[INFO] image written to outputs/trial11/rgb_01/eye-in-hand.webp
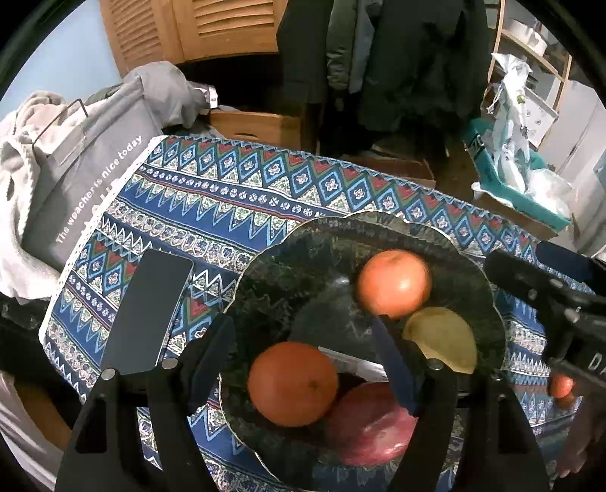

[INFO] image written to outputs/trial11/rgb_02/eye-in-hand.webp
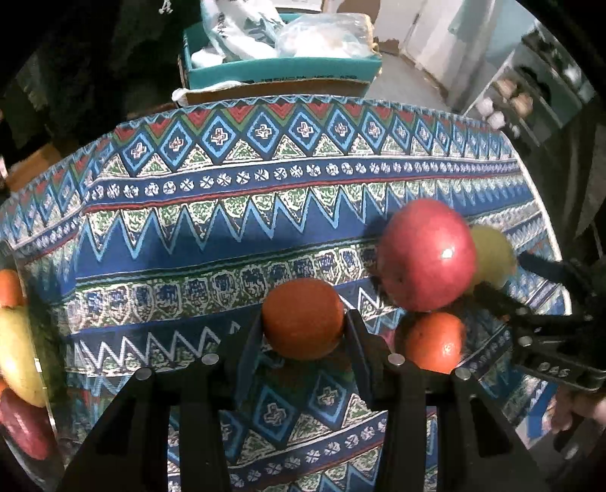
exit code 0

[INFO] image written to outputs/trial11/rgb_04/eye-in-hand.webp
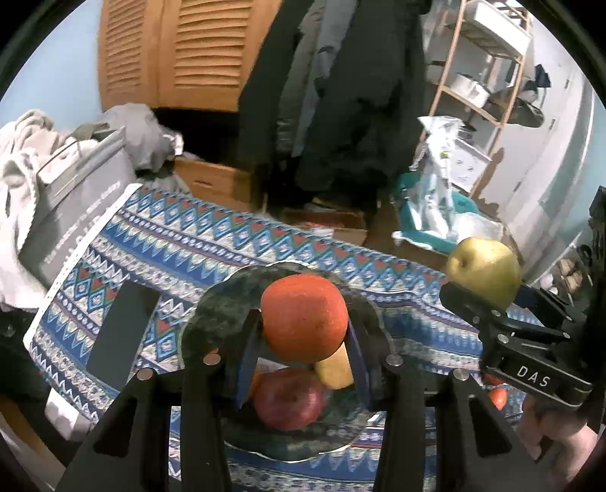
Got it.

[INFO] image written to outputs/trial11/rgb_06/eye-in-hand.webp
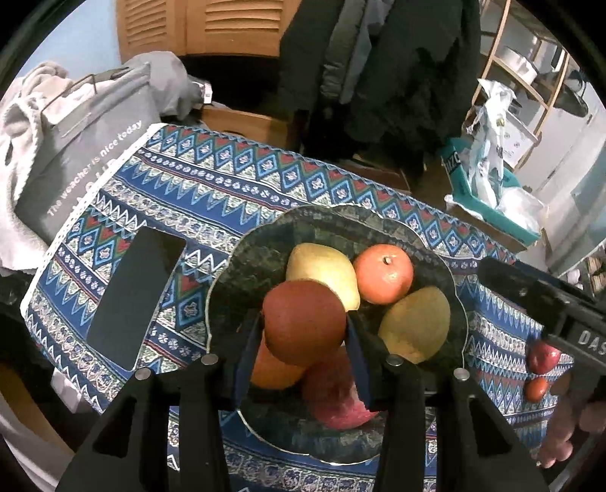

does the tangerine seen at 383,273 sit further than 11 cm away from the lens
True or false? true
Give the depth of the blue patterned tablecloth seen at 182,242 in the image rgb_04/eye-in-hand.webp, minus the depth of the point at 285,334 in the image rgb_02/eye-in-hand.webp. 24.3 cm
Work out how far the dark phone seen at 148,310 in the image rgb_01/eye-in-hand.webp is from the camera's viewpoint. 19.9 cm
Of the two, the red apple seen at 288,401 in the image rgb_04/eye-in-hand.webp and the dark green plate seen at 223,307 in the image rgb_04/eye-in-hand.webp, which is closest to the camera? the red apple
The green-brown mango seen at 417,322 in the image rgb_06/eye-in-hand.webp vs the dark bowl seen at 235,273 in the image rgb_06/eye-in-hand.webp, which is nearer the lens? the green-brown mango
